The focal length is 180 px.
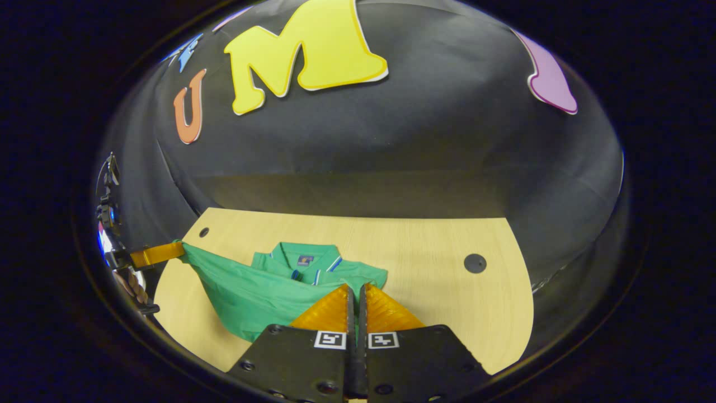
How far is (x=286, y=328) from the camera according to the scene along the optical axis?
0.199ft

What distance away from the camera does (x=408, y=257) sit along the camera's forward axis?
1.131ft

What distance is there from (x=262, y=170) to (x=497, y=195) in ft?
1.732

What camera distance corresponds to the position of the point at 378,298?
0.357 feet

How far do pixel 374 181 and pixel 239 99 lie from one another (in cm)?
35.3

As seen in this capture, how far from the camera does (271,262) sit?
0.357 m

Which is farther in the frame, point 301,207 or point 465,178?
point 301,207

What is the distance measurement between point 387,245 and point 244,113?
0.451 metres

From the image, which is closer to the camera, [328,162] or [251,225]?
[328,162]

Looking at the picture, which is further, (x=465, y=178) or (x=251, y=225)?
(x=251, y=225)

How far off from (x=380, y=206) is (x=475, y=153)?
23.9 cm

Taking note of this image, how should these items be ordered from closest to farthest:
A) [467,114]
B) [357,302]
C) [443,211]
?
[357,302] < [467,114] < [443,211]

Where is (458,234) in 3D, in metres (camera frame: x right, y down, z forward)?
(0.232, 0.074, 0.368)

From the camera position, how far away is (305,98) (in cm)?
23.1

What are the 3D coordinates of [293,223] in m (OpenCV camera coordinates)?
(-0.180, 0.054, 0.468)

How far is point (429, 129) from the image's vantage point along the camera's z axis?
0.226m

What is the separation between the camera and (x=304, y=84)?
210mm

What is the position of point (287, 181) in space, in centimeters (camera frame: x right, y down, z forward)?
(-16.0, -6.4, 37.4)

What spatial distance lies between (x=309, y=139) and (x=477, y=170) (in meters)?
0.306

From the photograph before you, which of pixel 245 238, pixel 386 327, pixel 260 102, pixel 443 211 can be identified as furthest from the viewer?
pixel 245 238

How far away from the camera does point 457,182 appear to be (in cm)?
29.7

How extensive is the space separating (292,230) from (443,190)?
0.378 m

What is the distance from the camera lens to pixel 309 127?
267 mm
